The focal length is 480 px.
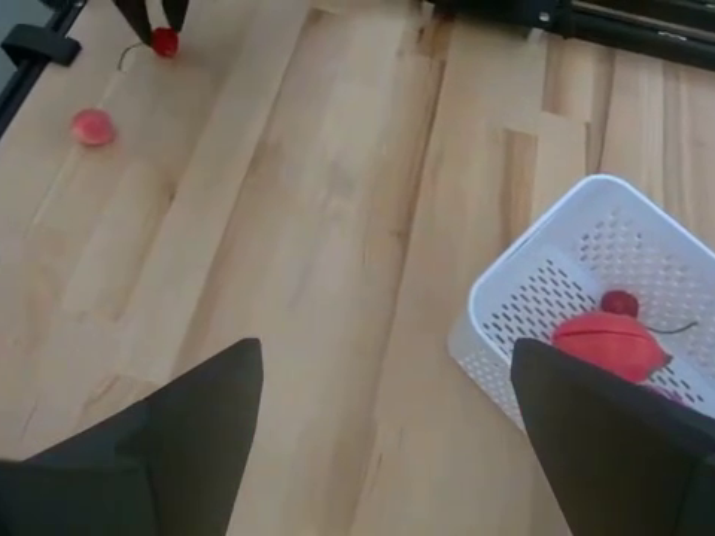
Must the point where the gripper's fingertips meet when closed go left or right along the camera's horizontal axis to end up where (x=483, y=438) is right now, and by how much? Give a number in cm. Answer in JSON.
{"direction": "right", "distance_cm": 7.5}

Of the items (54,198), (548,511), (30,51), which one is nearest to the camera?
(548,511)

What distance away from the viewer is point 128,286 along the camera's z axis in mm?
339

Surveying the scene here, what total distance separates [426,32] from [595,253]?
0.859 feet

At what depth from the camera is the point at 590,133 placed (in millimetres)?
431

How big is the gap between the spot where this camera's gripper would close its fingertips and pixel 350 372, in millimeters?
228

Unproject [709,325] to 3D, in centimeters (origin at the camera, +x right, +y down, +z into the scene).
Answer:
(23.3, 3.8, 32.0)

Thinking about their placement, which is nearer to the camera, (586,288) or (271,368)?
(271,368)

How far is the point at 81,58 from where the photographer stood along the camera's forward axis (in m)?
0.413

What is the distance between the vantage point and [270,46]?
43.7 cm

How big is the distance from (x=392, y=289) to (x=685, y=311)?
0.199 metres

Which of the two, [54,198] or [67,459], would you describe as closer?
[67,459]

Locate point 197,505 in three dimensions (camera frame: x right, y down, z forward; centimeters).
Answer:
(-2.4, 3.5, 7.1)

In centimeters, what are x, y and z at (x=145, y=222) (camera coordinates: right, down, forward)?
(-15.9, -3.4, 35.9)

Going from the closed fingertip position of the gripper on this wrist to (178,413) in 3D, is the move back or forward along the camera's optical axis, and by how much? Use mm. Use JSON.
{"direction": "back", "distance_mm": 40}

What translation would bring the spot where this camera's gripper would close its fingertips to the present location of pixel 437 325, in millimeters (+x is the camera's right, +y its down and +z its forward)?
(49, 22, 240)

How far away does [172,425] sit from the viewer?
0.214ft

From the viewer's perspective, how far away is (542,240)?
0.376 meters

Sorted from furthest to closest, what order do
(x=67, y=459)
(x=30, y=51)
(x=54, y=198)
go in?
(x=30, y=51) → (x=54, y=198) → (x=67, y=459)

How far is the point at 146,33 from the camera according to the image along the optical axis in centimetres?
38.6

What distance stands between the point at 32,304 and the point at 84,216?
0.073 m

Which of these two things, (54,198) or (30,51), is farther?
(30,51)

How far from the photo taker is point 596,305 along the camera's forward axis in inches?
14.25

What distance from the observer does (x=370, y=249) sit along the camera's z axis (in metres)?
0.368

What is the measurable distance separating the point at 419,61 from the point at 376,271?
215 millimetres

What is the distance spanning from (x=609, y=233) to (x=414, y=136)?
0.171 meters

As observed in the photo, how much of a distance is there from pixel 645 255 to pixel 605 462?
11.66 inches
